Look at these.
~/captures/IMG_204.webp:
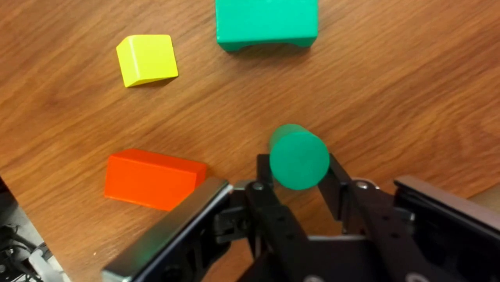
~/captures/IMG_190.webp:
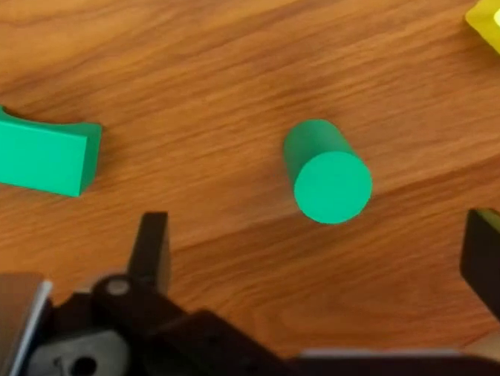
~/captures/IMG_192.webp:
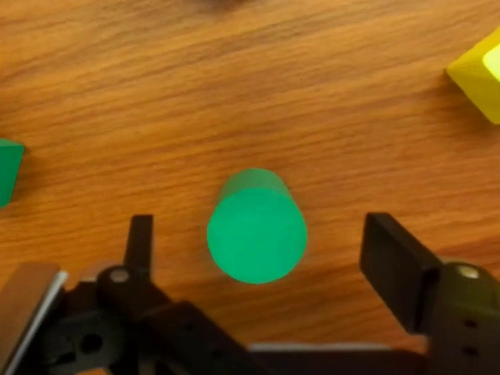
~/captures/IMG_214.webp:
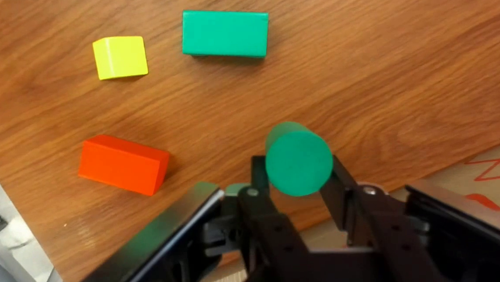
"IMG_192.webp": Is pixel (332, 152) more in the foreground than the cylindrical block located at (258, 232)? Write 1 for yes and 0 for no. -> 0
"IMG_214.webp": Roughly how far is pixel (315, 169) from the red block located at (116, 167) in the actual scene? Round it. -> 16 cm.
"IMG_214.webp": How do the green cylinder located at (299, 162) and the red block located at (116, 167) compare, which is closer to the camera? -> The green cylinder.
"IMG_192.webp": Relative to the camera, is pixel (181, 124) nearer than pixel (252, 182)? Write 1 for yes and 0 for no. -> 0
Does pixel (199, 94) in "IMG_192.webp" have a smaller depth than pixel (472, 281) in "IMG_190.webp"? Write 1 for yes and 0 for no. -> 0
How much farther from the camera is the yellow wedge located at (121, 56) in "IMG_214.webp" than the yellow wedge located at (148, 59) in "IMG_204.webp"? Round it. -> 5 cm.
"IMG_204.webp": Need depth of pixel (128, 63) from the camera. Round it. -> 19 cm.
